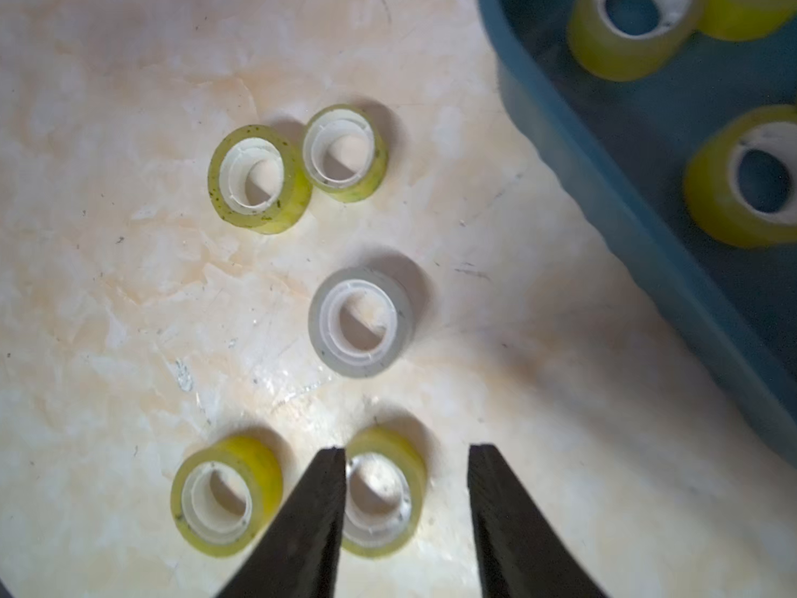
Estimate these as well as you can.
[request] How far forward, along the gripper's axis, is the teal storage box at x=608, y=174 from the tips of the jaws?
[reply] 0.041 m.
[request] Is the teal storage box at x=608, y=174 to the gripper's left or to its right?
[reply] Right.
